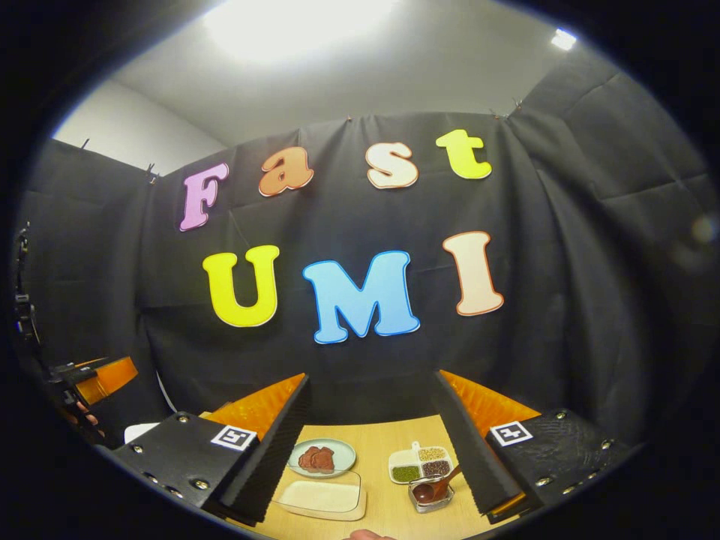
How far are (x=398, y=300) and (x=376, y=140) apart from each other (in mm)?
727

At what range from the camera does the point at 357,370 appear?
716 millimetres

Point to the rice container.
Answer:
(325, 496)

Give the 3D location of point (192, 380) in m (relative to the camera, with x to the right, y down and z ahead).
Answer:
(-0.710, 0.517, 0.722)

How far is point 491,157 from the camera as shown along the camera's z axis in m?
0.799

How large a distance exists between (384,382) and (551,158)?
1.137 meters

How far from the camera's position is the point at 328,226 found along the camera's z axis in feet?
2.607

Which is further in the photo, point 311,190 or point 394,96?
point 394,96

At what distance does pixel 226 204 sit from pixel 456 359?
1.061 m

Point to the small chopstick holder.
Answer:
[428,504]

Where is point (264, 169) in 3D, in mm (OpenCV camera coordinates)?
(-386, -456, 836)

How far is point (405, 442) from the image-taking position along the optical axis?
0.519 m

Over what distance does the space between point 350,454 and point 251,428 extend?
655 millimetres

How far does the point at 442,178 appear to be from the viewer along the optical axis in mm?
804

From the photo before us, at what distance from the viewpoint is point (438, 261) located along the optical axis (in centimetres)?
75.3

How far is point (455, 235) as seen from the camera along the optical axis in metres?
0.759

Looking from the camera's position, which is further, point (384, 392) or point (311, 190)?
point (311, 190)

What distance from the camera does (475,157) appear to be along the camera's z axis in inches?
31.83

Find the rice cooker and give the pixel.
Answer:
[140, 431]

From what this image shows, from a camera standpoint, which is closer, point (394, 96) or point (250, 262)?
point (250, 262)
